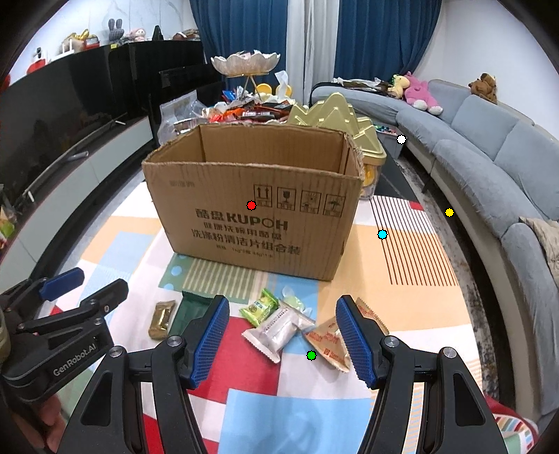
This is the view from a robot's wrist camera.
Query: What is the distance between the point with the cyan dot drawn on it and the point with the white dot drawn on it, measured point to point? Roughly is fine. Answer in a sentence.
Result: A string stretched from the point with the cyan dot drawn on it to the point with the white dot drawn on it would measure 56 inches.
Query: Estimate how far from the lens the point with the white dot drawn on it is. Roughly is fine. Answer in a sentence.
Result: The camera is separated from the point with the white dot drawn on it by 52 inches.
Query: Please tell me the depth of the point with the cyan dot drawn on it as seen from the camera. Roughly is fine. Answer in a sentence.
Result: From the viewpoint of this photo, the point with the cyan dot drawn on it is 13 inches away.
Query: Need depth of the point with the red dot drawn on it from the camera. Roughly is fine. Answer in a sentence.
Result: The distance between the lens and the point with the red dot drawn on it is 8 inches.
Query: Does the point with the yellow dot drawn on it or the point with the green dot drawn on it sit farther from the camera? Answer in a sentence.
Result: Seen from the camera, of the point with the yellow dot drawn on it and the point with the green dot drawn on it the further one is the point with the yellow dot drawn on it.
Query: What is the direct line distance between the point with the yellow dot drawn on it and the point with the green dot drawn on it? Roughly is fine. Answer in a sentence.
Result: The vector from the point with the yellow dot drawn on it to the point with the green dot drawn on it has a length of 51 inches.
